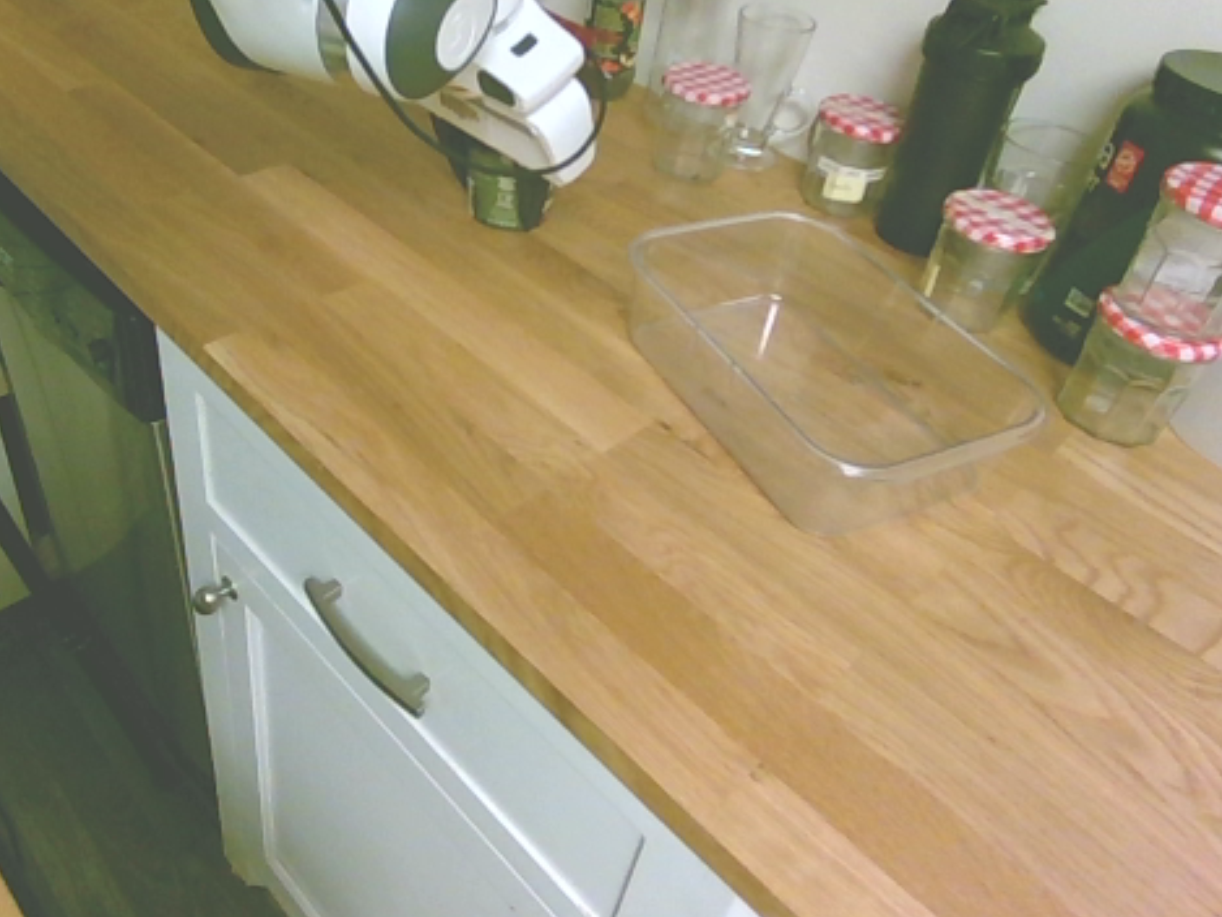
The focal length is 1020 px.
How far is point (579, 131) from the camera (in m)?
0.728
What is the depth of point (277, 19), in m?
0.604
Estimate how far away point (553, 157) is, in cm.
72.7
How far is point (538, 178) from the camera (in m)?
0.804
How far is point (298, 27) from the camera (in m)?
0.600
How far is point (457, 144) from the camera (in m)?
0.854
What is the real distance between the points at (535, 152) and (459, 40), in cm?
15.5
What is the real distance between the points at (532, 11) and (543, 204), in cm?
18.1
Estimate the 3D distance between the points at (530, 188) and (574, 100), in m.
0.110
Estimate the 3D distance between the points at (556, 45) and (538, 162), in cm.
9.1
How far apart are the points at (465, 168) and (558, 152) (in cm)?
17.3
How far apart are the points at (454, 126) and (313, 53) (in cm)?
24.3
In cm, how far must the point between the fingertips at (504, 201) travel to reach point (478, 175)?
3.5
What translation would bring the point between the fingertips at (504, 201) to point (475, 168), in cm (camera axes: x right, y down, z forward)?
-2.5, -3.0, 0.2
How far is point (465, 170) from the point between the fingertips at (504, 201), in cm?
4.3
